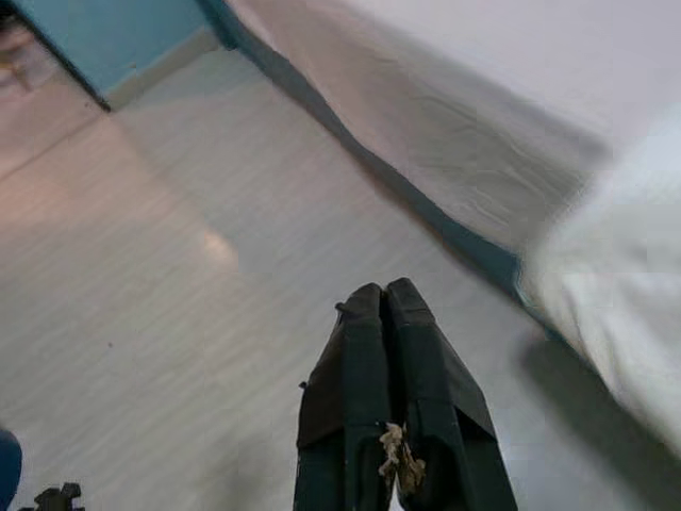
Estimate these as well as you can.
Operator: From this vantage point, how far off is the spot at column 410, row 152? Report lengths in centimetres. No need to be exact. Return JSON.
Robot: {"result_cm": 59}
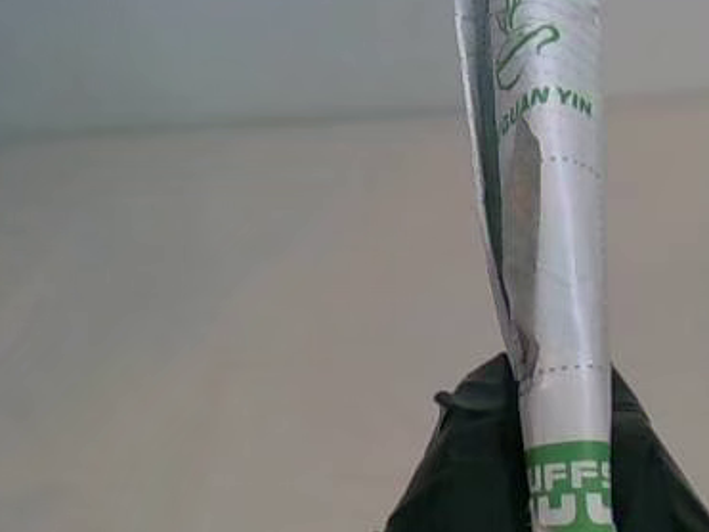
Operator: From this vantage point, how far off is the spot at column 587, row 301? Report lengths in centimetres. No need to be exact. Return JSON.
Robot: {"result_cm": 7}
